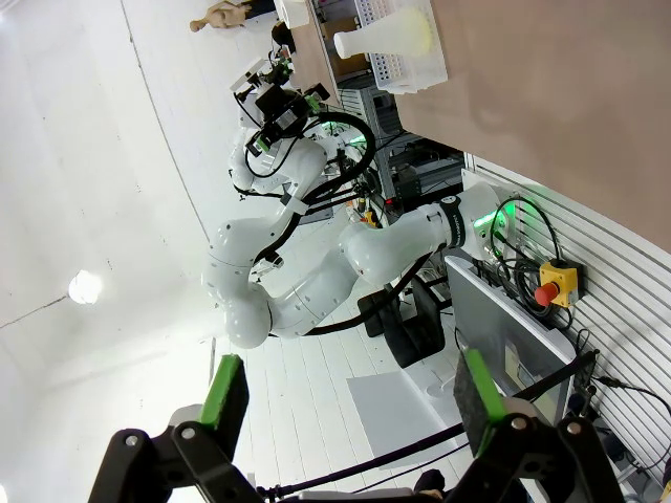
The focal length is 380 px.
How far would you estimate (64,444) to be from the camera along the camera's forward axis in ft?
8.601

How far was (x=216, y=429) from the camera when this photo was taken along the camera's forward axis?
10.8cm

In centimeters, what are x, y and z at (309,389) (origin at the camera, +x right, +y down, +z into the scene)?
(-21.5, 102.2, 279.7)

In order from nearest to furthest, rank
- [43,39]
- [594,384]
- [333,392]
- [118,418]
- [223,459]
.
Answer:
[223,459] → [594,384] → [333,392] → [118,418] → [43,39]

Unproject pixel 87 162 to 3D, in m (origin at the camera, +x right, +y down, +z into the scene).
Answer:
(-3.180, -1.196, 3.979)

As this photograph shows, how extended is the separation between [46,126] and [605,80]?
5416mm

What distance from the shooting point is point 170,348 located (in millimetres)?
3761

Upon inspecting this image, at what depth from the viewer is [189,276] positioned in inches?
193.11

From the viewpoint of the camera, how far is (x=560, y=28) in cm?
32.6

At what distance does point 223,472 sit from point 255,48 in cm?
522.1

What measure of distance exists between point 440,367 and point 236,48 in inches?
174.22

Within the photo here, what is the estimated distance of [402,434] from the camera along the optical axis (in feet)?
5.533

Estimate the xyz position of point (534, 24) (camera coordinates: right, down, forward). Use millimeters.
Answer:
(245, -289, 363)

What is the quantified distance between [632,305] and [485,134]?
0.396 m

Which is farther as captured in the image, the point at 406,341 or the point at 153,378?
the point at 153,378

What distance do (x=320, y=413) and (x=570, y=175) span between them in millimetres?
2500

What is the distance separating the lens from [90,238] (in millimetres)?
4260

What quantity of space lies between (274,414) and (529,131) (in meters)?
2.665

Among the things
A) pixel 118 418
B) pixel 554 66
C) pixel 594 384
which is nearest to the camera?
pixel 554 66

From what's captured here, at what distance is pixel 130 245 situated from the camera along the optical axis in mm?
4494

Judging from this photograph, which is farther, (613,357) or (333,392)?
(333,392)

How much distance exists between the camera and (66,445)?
261.6 cm

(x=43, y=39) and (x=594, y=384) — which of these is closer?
(x=594, y=384)
